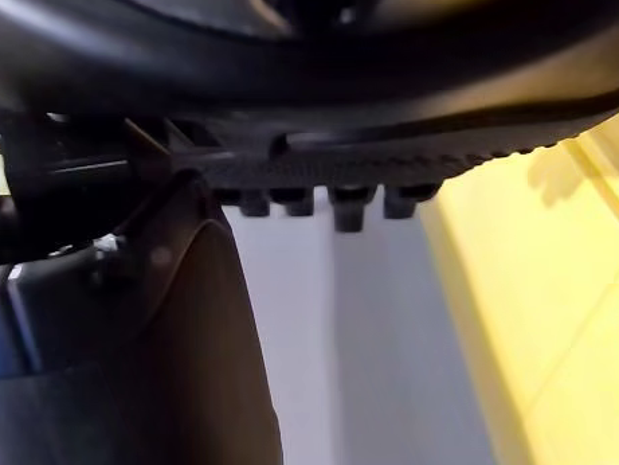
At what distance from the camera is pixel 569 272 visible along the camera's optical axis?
18.5 cm

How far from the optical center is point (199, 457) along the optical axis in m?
0.066

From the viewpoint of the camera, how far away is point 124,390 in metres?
0.056

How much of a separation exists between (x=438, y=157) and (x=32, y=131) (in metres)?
0.070

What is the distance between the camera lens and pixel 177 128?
0.231 feet

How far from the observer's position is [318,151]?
0.248ft

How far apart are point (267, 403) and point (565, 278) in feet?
0.506

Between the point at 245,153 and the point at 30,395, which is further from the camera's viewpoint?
the point at 245,153

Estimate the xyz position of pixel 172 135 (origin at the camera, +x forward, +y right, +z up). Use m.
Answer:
(0.072, -0.025, 0.018)

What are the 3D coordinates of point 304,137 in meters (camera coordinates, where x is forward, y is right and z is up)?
(0.071, -0.001, 0.016)

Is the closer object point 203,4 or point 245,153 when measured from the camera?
point 203,4

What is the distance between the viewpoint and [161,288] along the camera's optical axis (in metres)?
0.061

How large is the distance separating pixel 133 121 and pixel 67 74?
0.012 metres

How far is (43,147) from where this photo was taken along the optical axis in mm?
63

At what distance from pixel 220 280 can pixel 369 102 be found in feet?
0.134

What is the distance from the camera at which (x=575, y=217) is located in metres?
0.173

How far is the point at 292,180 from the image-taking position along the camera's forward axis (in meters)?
0.089

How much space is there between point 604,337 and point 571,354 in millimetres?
26

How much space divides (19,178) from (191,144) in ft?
0.094

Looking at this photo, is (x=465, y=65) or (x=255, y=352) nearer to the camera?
(x=465, y=65)

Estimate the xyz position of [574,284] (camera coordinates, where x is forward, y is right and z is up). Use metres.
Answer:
(0.182, 0.112, -0.022)
